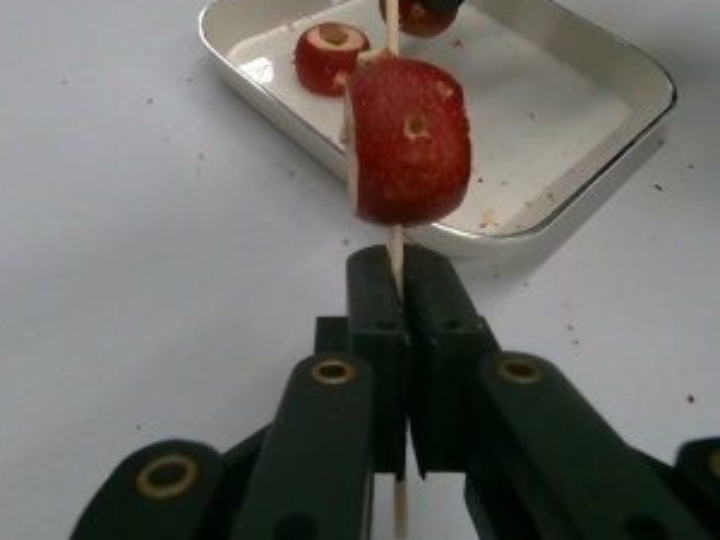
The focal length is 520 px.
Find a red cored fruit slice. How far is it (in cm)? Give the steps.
Position in the image: (332, 42)
Edge pixels: (308, 87), (344, 24)
Size in pixels = sqrt((344 - 308)^2 + (87 - 24)^2) = 73 px
Actual size ≈ 2.8 cm
Distance from the camera = focal length * actual size / size in pixels = 520 * 2.8 / 73 = 19.9 cm
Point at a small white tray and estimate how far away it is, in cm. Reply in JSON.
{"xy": [570, 94], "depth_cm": 22.2}
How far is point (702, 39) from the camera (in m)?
0.276
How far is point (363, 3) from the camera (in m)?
0.244
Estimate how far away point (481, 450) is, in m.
0.069
